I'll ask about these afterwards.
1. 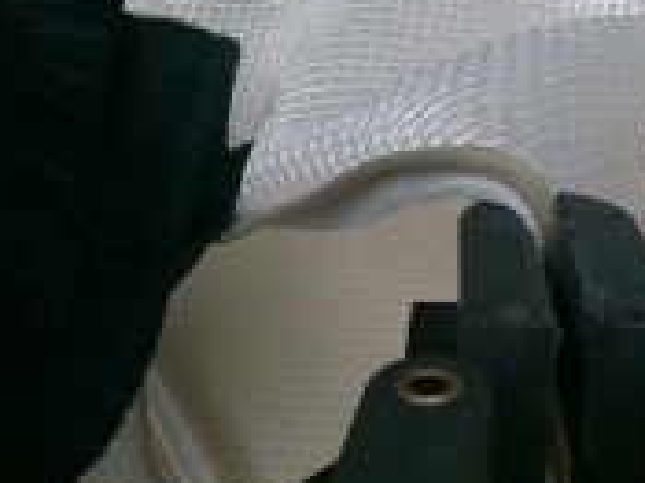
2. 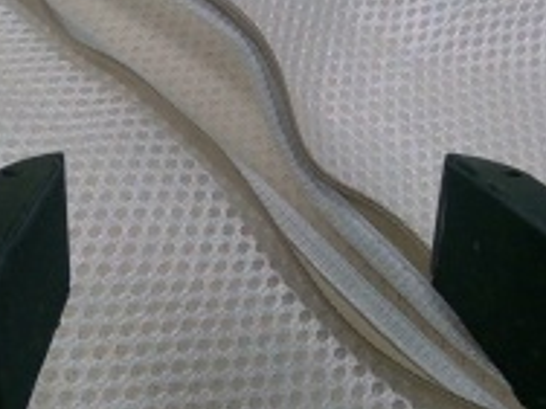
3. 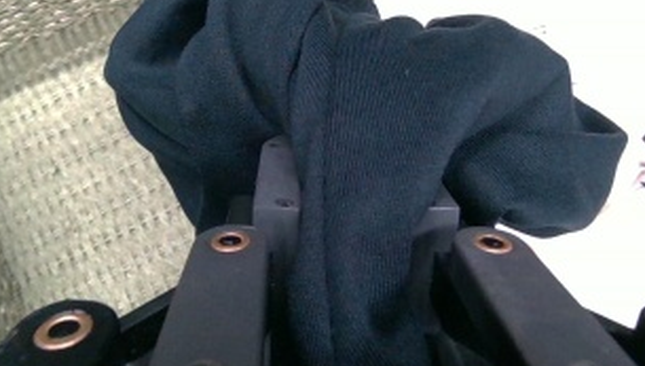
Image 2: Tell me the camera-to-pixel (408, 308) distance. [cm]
~13.9 cm
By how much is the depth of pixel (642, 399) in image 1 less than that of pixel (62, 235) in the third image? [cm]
27.1 cm
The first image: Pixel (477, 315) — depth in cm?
~7.9 cm
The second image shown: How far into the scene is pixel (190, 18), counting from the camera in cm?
~14.1 cm
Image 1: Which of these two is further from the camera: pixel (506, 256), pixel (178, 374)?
pixel (178, 374)
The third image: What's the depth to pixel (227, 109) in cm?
~10.5 cm
